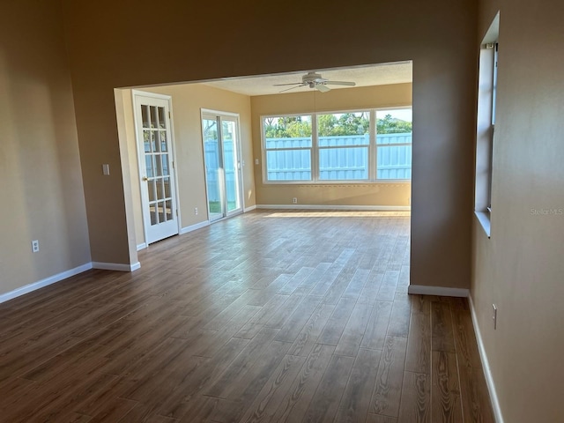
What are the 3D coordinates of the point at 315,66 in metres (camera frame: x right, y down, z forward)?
(0.31, -1.34, 3.66)

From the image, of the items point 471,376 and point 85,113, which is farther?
point 85,113

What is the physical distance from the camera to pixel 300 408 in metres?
2.11

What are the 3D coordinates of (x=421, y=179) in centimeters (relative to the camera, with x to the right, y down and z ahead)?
(124, -28, 351)

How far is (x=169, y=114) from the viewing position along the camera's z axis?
637 cm

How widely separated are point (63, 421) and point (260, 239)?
418 cm

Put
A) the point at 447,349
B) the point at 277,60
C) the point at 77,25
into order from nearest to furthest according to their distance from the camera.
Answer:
the point at 447,349 < the point at 277,60 < the point at 77,25

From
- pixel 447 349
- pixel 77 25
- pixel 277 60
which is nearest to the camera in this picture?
pixel 447 349

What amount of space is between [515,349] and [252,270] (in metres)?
3.18

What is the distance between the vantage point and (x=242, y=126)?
28.9 ft

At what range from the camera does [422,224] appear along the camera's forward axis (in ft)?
11.7

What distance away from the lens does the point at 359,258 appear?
15.9ft

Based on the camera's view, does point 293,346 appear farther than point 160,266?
No

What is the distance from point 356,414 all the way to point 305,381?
0.40 m

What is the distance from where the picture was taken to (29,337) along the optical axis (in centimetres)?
306

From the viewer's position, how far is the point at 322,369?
2.47m

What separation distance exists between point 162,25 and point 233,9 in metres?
0.84

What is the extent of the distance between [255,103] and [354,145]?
249 centimetres

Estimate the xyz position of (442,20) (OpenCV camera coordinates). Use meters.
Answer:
(1.33, -1.57, 3.27)

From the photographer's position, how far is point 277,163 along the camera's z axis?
9266 mm

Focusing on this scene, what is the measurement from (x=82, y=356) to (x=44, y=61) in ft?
10.6

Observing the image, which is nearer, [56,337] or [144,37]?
[56,337]

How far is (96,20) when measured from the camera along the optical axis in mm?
4355
